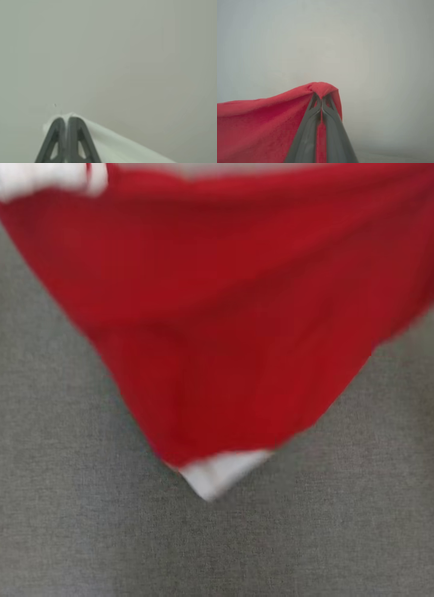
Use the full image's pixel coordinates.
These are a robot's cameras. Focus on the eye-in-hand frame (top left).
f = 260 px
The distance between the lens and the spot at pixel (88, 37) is 16.9 inches.
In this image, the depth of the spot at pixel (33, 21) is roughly 15.3 inches.
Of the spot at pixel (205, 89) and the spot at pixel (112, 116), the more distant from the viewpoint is the spot at pixel (205, 89).
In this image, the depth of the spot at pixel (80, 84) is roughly 17.3 inches.
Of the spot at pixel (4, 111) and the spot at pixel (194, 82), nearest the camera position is the spot at pixel (4, 111).
